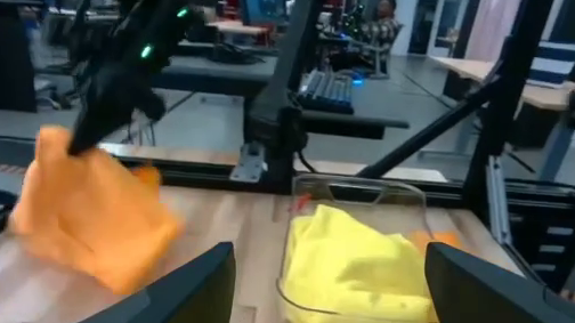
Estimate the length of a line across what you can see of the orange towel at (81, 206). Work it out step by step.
Real size ≈ 16.2 cm
Opposite edges: (24, 180), (167, 245)
Size in pixels = sqrt((167 - 24)^2 + (245 - 180)^2) = 157 px
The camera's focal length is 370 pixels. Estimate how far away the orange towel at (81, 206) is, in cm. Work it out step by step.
Distance from the camera = focal length * real size / size in pixels = 370 * 16.2 / 157 = 38.2 cm
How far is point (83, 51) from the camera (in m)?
0.355
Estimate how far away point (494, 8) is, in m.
4.066
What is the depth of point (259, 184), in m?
0.657
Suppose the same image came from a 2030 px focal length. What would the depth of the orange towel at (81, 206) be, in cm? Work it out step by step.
Distance from the camera = focal length * real size / size in pixels = 2030 * 16.2 / 157 = 209.5 cm
